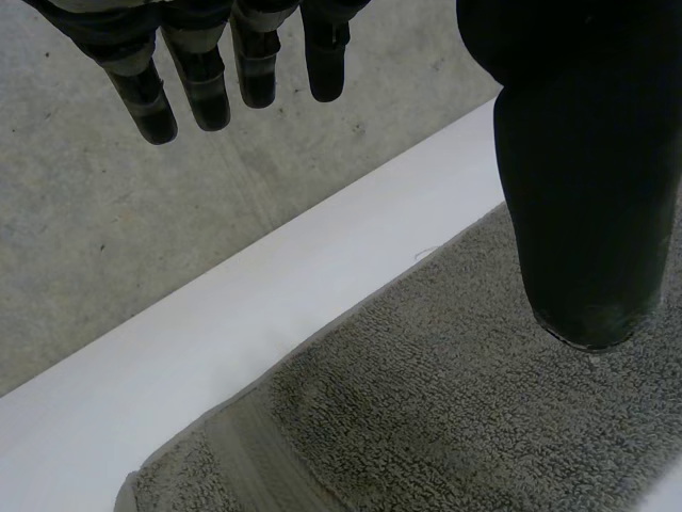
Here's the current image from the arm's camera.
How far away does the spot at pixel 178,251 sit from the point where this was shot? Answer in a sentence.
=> Along the camera's viewing axis, the spot at pixel 178,251 is 588 millimetres out.
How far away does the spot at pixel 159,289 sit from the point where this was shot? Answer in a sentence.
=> Along the camera's viewing axis, the spot at pixel 159,289 is 585 millimetres out.
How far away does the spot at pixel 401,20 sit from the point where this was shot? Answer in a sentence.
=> Along the camera's viewing axis, the spot at pixel 401,20 is 699 millimetres out.
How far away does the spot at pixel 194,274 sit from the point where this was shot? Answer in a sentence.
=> Along the camera's viewing axis, the spot at pixel 194,274 is 604 millimetres out.
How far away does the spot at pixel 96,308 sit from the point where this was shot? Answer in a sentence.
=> Along the camera's viewing axis, the spot at pixel 96,308 is 550 millimetres out.
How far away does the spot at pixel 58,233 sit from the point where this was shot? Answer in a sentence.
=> Along the camera's viewing axis, the spot at pixel 58,233 is 513 millimetres out.
